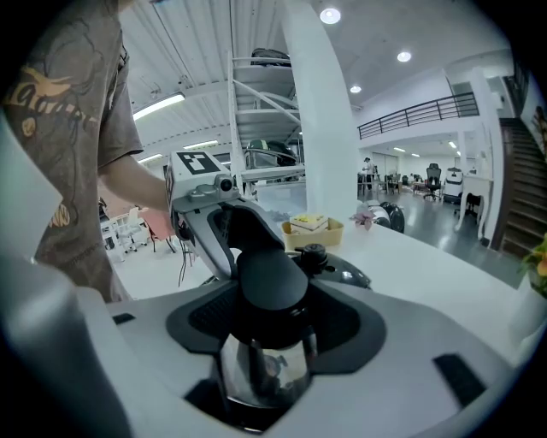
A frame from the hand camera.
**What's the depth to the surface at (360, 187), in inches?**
160.3 inches.

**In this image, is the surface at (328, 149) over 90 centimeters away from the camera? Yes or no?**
No.

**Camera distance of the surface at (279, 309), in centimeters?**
8.2 centimeters.

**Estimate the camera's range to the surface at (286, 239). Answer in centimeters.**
32.6 centimeters.

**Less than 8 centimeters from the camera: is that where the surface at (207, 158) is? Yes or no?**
No.

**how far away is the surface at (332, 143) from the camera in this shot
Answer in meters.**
0.610 meters.

